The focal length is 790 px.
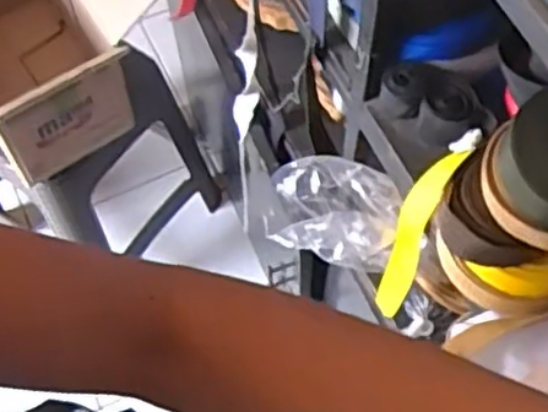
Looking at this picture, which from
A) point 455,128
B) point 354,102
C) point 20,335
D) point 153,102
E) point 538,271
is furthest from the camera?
point 153,102

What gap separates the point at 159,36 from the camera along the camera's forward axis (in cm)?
171.5

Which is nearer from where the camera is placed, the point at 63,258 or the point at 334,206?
the point at 63,258

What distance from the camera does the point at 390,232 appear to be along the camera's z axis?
650 millimetres

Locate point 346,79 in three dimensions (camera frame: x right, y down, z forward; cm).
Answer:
(6.0, -10.5, 65.8)

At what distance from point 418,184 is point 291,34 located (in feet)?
1.357

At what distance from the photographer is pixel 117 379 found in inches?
13.14

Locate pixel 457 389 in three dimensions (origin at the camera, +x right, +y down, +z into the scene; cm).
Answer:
(6.6, 6.5, 28.2)

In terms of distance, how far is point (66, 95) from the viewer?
39.82 inches

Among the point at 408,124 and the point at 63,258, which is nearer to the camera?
the point at 63,258

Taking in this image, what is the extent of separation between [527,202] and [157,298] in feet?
0.818

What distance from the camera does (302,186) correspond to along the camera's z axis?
70.1 centimetres

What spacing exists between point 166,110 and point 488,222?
0.810m

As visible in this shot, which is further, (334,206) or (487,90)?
(334,206)

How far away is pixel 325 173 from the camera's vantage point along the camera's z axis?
2.221 feet

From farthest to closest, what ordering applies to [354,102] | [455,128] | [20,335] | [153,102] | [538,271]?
[153,102], [354,102], [455,128], [538,271], [20,335]

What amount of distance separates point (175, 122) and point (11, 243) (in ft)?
3.241

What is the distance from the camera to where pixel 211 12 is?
1022mm

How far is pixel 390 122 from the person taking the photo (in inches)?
24.91

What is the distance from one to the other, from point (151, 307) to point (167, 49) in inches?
58.32

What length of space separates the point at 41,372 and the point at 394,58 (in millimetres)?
374

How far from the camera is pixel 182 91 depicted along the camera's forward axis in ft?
5.945

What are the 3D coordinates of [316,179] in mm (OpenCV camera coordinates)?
(37, -23, 689)
